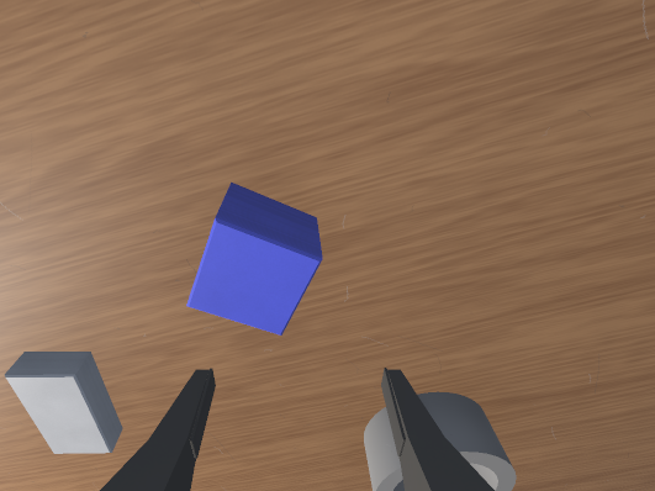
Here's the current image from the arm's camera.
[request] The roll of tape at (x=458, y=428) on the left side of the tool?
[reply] no
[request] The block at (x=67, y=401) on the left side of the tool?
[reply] yes
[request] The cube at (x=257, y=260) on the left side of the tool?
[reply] yes
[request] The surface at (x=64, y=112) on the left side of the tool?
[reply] yes
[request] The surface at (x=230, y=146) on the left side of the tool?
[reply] yes
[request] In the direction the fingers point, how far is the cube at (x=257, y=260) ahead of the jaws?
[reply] 34 millimetres
